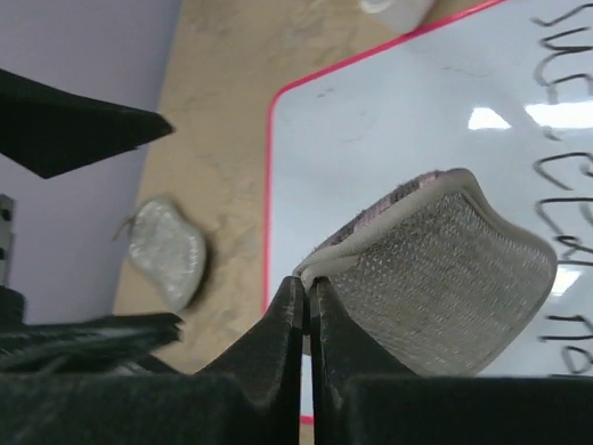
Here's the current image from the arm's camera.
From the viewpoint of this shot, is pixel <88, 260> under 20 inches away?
No

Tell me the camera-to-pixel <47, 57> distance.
The camera is 22.3 inches from pixel <47, 57>.

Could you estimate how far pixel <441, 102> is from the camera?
Maybe 14.0 inches.

